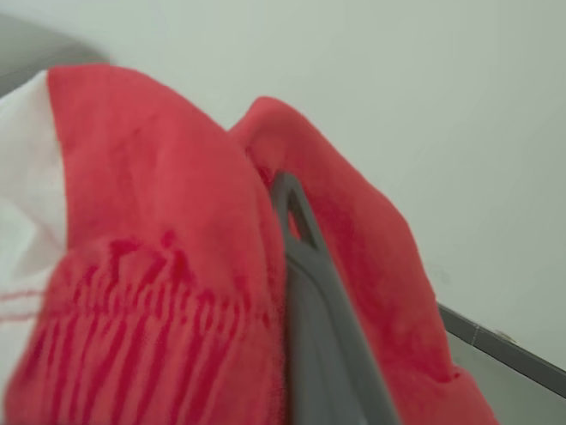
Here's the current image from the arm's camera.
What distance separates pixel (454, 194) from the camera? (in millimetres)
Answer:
That's 545 millimetres.
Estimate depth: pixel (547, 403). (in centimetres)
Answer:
Depth: 59.7 centimetres.
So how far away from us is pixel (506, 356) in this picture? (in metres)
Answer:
I'd estimate 0.624 metres.
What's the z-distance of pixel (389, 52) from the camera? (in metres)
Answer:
Roughly 0.482 metres from the viewpoint.
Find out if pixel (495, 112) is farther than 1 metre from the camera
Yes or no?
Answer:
No
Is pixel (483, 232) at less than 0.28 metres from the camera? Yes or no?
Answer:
No
